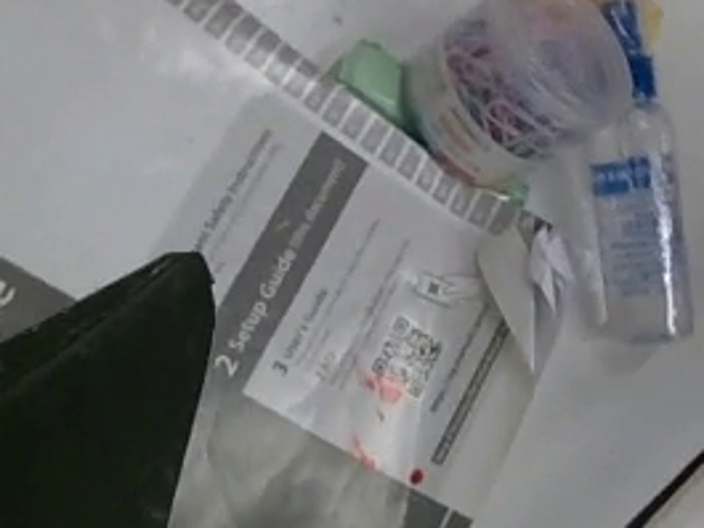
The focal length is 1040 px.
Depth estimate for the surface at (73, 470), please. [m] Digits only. 0.113
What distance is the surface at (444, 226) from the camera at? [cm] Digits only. 34.9
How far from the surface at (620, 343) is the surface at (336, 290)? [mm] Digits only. 130
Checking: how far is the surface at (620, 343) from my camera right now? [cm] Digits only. 39.9
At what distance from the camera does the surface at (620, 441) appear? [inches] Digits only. 15.5
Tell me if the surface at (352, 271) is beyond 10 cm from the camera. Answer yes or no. yes
